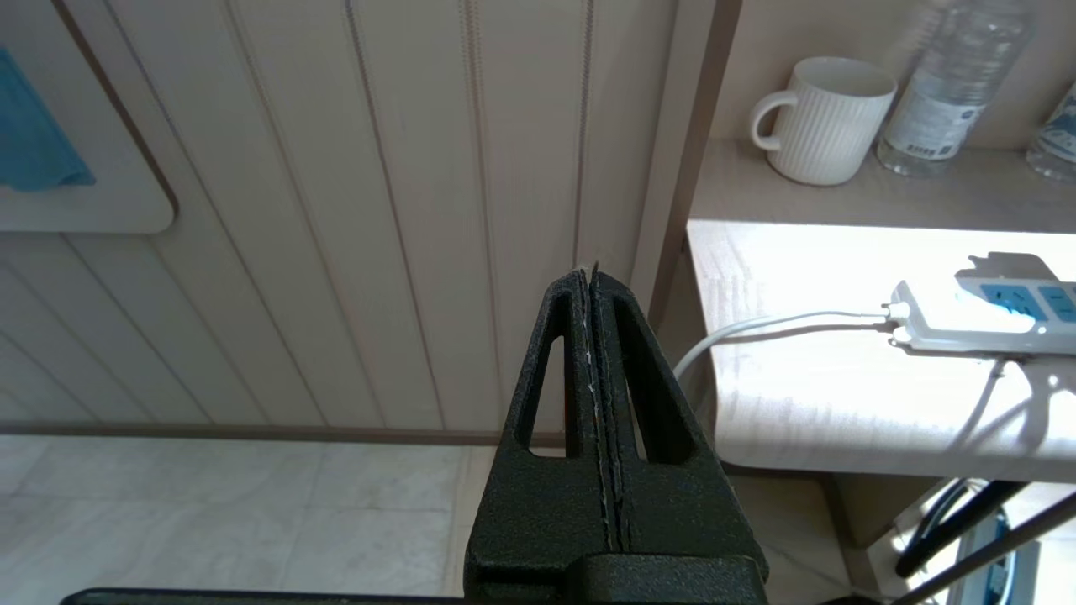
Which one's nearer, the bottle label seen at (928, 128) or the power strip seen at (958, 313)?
The power strip
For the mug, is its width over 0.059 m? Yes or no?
Yes
